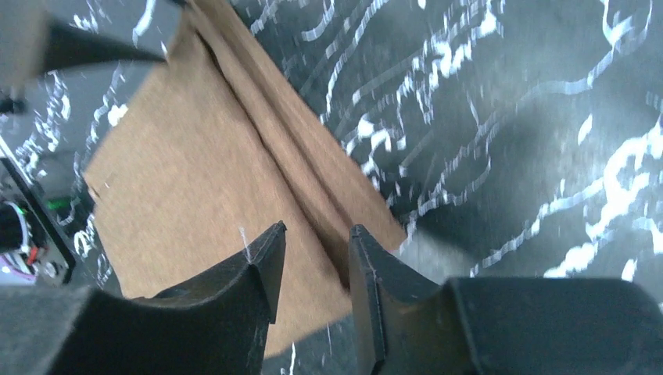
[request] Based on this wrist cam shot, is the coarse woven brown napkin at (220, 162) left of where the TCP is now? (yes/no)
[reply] Yes
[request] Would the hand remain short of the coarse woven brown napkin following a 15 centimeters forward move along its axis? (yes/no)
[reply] No
